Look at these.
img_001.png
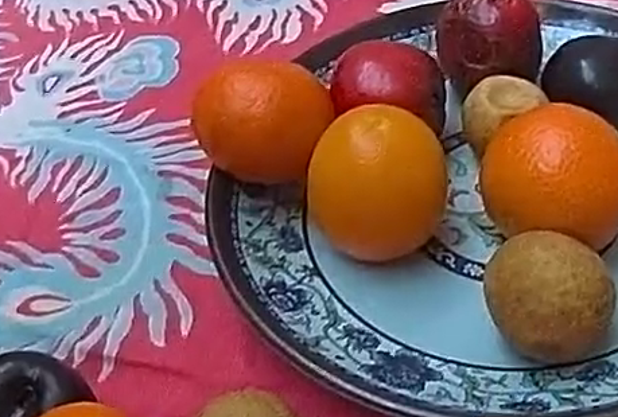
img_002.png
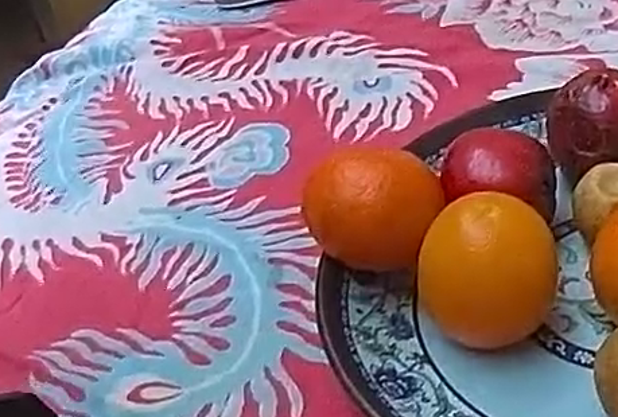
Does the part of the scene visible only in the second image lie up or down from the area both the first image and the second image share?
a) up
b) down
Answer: a)
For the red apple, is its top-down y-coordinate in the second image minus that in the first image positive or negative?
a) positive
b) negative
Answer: a)
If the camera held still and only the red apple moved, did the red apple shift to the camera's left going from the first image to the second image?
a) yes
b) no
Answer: b)
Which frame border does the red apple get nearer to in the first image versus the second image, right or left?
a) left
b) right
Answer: a)
